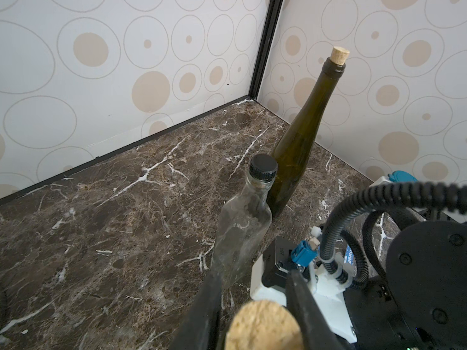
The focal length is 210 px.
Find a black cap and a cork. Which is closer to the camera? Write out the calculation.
Black cap: at (264, 165), depth ≈ 21.0 cm
Cork: at (264, 329), depth ≈ 6.4 cm
Comparison: 6.4 < 21.0
Closer: cork
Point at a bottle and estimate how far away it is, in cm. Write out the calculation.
Position in the image: (245, 217)
Endpoints: (221, 210), (266, 230)
Size in the image = √((266 − 221)² + (230 − 210)²) = 49 px
Physical size ≈ 6.2 cm
Depth = focal length × physical size / size in the image = 210 × 6.2 / 49 = 26.6 cm
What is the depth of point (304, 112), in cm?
33.5
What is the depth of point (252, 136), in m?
0.676
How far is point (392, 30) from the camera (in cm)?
54.8
